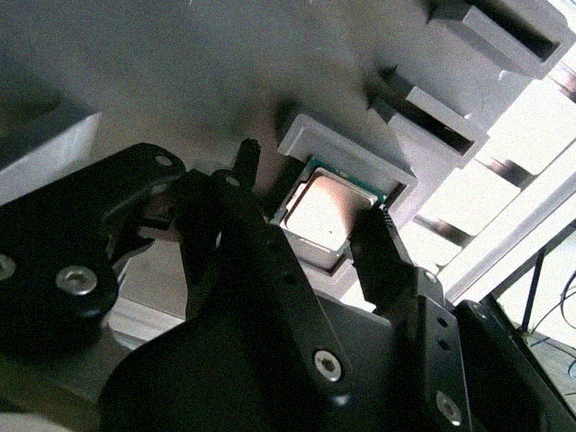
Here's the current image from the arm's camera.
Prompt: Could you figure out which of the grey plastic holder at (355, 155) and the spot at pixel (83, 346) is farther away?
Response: the grey plastic holder at (355, 155)

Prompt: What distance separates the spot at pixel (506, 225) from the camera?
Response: approx. 7.2 inches

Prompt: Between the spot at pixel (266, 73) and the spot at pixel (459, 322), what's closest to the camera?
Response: the spot at pixel (459, 322)

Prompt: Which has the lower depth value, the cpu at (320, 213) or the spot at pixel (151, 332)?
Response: the cpu at (320, 213)

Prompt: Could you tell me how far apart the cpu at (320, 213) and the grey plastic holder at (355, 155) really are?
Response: approx. 1.1 inches

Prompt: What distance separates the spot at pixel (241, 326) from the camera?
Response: approx. 2.9 inches

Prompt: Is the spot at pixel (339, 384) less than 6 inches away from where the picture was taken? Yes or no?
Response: yes

